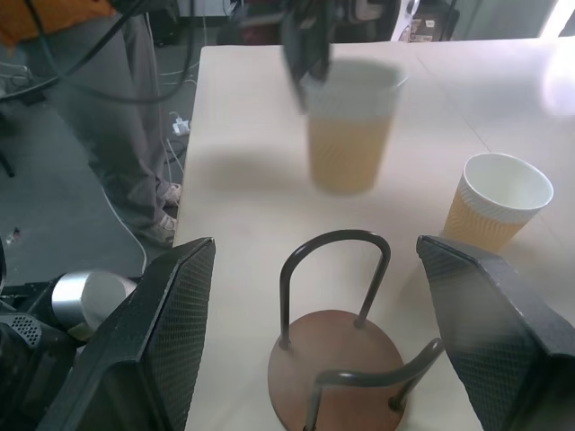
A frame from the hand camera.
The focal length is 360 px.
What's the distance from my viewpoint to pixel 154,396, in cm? 6.1 centimeters, roughly.
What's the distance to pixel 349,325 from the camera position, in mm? Pixel 349,325 sits about 288 millimeters away.
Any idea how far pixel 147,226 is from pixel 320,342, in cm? It's about 97.5 centimeters.
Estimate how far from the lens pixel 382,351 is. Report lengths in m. Estimated at 0.273 meters.
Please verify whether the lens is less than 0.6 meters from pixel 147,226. no
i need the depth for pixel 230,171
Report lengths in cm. The camera is 42.2 centimeters from pixel 230,171.
